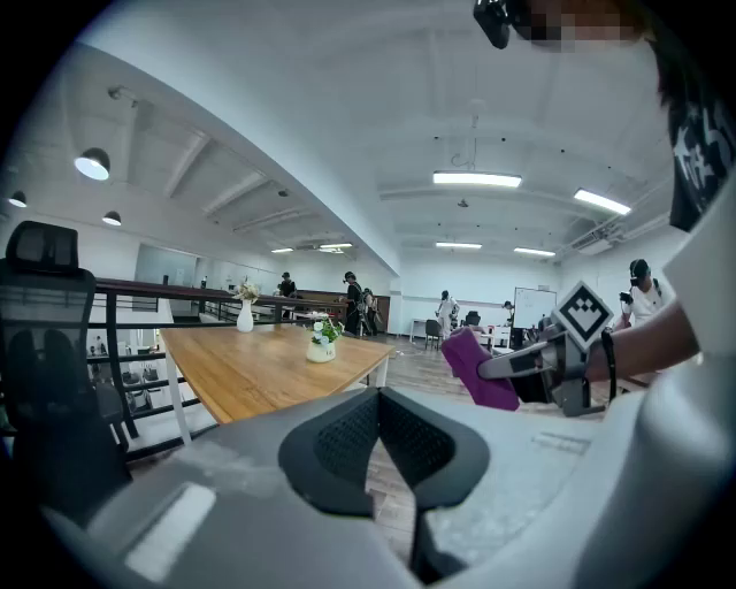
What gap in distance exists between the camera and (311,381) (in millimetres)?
495

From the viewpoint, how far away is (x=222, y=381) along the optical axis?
35.9cm

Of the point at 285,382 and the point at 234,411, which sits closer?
the point at 234,411

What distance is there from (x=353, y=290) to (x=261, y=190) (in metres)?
3.339

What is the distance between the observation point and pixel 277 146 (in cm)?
112.8

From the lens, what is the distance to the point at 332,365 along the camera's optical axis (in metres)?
0.662

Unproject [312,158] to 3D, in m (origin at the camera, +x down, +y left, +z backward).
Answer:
(-1.547, 0.663, -1.554)

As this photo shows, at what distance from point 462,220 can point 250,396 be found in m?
4.913

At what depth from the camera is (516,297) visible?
121.64 inches

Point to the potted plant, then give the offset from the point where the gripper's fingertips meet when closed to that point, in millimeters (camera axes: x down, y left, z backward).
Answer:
(320, 339), offset (107, 207, -527)

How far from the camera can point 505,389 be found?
7.48 inches

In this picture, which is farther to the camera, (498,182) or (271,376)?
(498,182)

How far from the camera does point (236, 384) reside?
0.367m

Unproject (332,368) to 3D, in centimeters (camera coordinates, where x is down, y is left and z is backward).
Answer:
(27.2, 15.1, -62.9)

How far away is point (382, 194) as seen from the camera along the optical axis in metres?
3.355

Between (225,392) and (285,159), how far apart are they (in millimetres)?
1821

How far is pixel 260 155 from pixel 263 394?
1721 mm

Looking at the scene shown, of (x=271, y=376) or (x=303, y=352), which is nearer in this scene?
(x=271, y=376)
